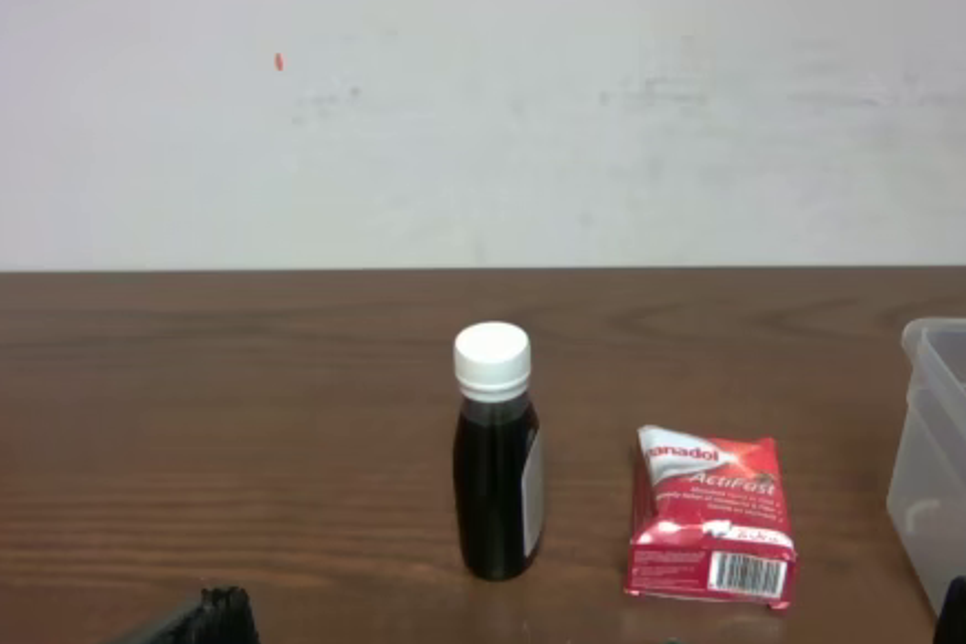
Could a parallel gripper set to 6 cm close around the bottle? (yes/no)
Yes
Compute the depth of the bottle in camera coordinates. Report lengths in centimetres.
29.0
